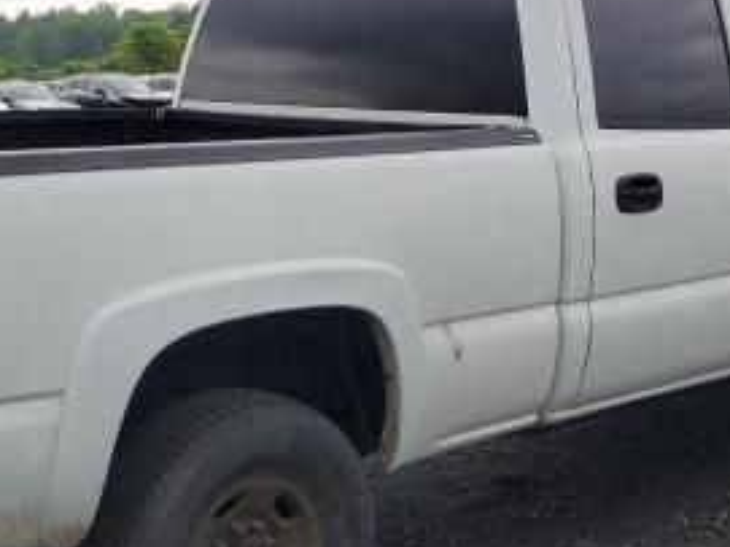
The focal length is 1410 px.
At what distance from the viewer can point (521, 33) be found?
409 centimetres

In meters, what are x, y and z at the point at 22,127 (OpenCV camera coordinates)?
(-1.24, -0.53, 5.08)

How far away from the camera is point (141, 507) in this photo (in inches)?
124

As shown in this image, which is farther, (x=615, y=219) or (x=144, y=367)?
(x=615, y=219)

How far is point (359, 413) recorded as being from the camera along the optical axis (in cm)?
384

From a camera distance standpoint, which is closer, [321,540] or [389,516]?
[321,540]

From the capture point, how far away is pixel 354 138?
3.49 m

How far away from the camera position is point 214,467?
3.23 meters

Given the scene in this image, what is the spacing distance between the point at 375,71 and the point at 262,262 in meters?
1.31

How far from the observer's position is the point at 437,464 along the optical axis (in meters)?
5.65

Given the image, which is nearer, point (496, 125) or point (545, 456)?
point (496, 125)

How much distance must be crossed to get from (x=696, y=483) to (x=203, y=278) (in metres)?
2.89

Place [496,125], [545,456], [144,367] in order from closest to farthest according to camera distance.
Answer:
[144,367] → [496,125] → [545,456]

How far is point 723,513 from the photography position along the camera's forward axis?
5079 mm

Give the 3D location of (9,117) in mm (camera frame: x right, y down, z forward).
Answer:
(-1281, -562, 5049)

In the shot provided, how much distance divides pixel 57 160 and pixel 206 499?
867 millimetres

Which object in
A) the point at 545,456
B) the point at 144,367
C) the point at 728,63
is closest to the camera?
the point at 144,367

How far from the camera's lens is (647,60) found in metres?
4.45

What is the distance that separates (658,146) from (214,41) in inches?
66.2

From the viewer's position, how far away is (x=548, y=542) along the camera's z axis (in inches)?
187

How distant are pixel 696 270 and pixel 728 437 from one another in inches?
70.0

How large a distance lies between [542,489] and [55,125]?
227cm

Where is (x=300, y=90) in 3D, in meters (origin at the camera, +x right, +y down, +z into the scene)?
(-0.22, -0.60, 4.69)
